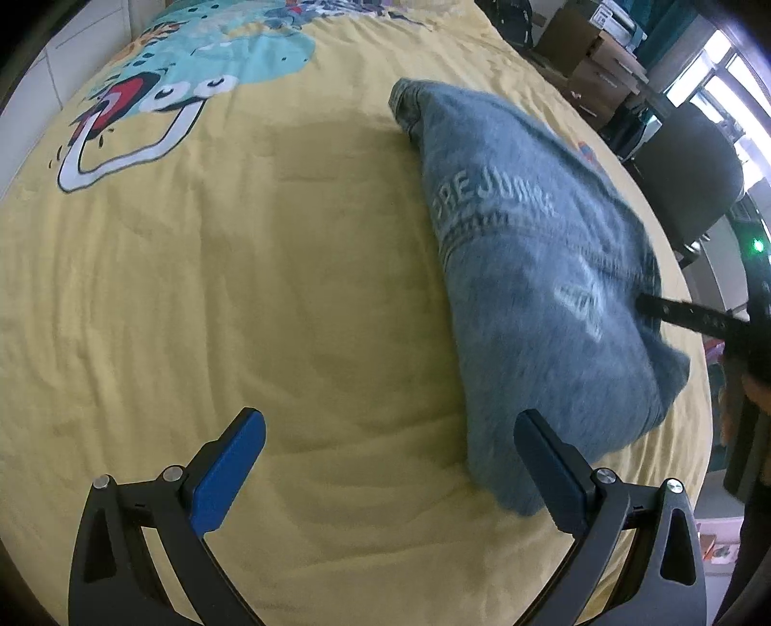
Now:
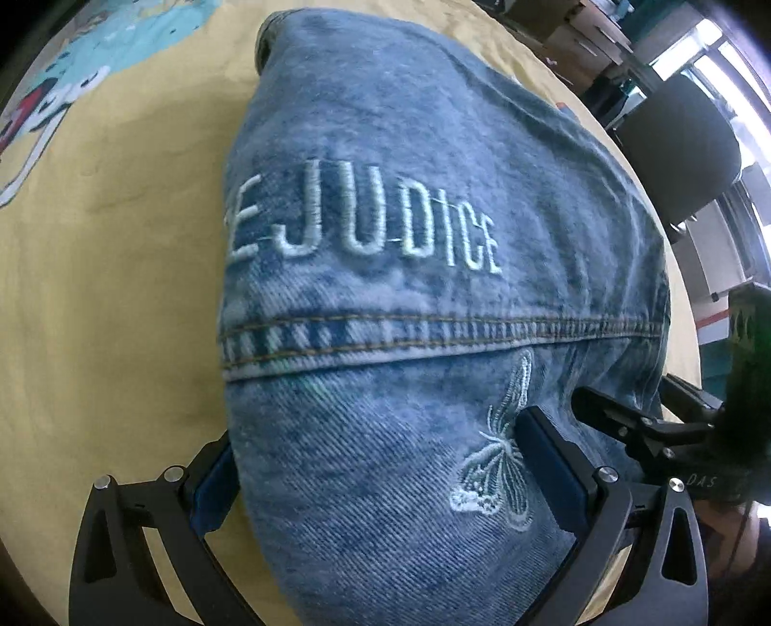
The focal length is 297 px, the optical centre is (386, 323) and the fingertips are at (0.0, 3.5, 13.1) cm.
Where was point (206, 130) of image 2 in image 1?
[363, 146]
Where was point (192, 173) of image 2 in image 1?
[366, 172]
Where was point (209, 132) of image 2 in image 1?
[365, 148]
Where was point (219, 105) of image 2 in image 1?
[366, 130]
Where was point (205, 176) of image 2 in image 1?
[376, 175]
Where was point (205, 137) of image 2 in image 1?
[367, 151]
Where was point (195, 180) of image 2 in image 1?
[370, 176]
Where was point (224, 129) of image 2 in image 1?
[375, 148]
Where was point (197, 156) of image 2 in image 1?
[365, 162]
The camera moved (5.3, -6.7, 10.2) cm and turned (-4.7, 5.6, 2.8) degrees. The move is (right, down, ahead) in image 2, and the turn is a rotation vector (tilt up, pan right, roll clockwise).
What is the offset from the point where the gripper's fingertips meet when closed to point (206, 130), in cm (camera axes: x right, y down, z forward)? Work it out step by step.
Same point in image 1: (363, 146)
Lens distortion: too large to triangulate
Estimated depth ≈ 11.8 cm
Right of the camera ≈ -10.1 cm
Down from the camera ≈ -10.9 cm
From the fingertips = (right, down, depth) − fingertips = (-10.1, -10.9, 11.8) − (0.0, 3.5, 13.1) = (-10.1, -14.4, -1.3) cm
Would the fingertips close on that exact spot? no
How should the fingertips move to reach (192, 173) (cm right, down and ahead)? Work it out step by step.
Same point in image 1: (366, 172)
Lens distortion: too large to triangulate
Estimated depth ≈ 11.2 cm
Right of the camera ≈ -9.8 cm
Down from the camera ≈ -7.6 cm
From the fingertips = (right, down, depth) − fingertips = (-9.8, -7.6, 11.2) − (0.0, 3.5, 13.1) = (-9.8, -11.1, -1.9) cm
Would the fingertips close on that exact spot? no
